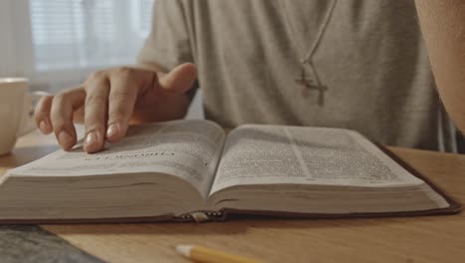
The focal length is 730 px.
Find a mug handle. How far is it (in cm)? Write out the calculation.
Location: (29, 112)
Edges: (21, 135), (36, 92)
Size in pixels = √((36 - 21)² + (135 - 92)²) = 46 px
Physical size ≈ 4.2 cm
Depth = focal length · physical size / size in pixels = 730 · 4.2 / 46 = 66.7 cm
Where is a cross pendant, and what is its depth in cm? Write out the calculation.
Location: (311, 86)
Edges: (300, 77), (324, 99)
Size in pixels = √((324 - 300)² + (99 - 77)²) = 33 px
Physical size ≈ 3.3 cm
Depth = focal length · physical size / size in pixels = 730 · 3.3 / 33 = 73.0 cm
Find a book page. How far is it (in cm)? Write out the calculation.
Location: (143, 153)
Edges: (10, 171), (221, 145)
Size in pixels = √((221 - 10)² + (171 - 145)²) = 213 px
Physical size ≈ 14.1 cm
Depth = focal length · physical size / size in pixels = 730 · 14.1 / 213 = 48.3 cm
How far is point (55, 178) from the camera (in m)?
0.447
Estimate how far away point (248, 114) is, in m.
0.809
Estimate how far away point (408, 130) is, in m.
0.711
